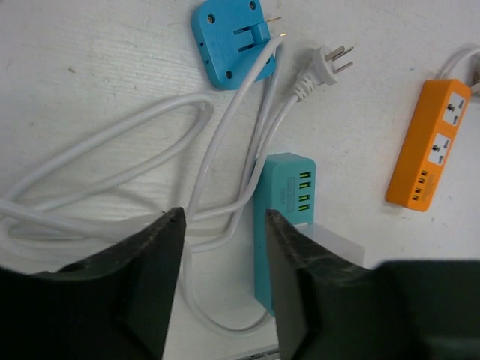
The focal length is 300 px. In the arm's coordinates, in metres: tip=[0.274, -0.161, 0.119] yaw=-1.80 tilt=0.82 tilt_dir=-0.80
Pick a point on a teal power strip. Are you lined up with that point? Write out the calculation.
Teal power strip: pixel (283, 186)
Where the gripper would land if lowered vertically: (165, 178)
Offset right in the image ≈ 0.094 m
Offset up in the image ≈ -0.010 m
Image right, in the arm's axes = (cos(yaw), sin(yaw)) = (cos(-1.80), sin(-1.80)) = (-0.227, -0.974)
Image up, in the arm's axes = (-sin(yaw), cos(yaw)) = (0.974, -0.227)
Move = offset right × image right + offset up × image up = 0.094 × (-0.227, -0.974) + (-0.010) × (0.974, -0.227) = (-0.031, -0.089) m
Goal = tip + move = (0.274, -0.161) + (-0.031, -0.089) = (0.243, -0.250) m
Distance to move = √((-0.031)² + (-0.089)²) = 0.094 m
Lined up (within 0.02 m)? 0.094 ≥ 0.02, so no
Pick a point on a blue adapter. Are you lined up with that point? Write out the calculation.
Blue adapter: pixel (233, 38)
Where the gripper would land if lowered vertically: (165, 178)
Offset right in the image ≈ 0.050 m
Offset up in the image ≈ 0.106 m
Image right, in the arm's axes = (cos(yaw), sin(yaw)) = (cos(-1.80), sin(-1.80)) = (-0.227, -0.974)
Image up, in the arm's axes = (-sin(yaw), cos(yaw)) = (0.974, -0.227)
Move = offset right × image right + offset up × image up = 0.050 × (-0.227, -0.974) + 0.106 × (0.974, -0.227) = (0.092, -0.073) m
Goal = tip + move = (0.274, -0.161) + (0.092, -0.073) = (0.366, -0.234) m
Distance to move = √(0.092² + (-0.073)²) = 0.117 m
Lined up (within 0.02 m)? 0.117 ≥ 0.02, so no
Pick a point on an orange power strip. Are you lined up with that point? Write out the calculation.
Orange power strip: pixel (432, 154)
Where the gripper would land if lowered vertically: (165, 178)
Offset right in the image ≈ 0.309 m
Offset up in the image ≈ 0.005 m
Image right, in the arm's axes = (cos(yaw), sin(yaw)) = (cos(-1.80), sin(-1.80)) = (-0.227, -0.974)
Image up, in the arm's axes = (-sin(yaw), cos(yaw)) = (0.974, -0.227)
Move = offset right × image right + offset up × image up = 0.309 × (-0.227, -0.974) + 0.005 × (0.974, -0.227) = (-0.065, -0.302) m
Goal = tip + move = (0.274, -0.161) + (-0.065, -0.302) = (0.209, -0.463) m
Distance to move = √((-0.065)² + (-0.302)²) = 0.309 m
Lined up (within 0.02 m)? 0.309 ≥ 0.02, so no
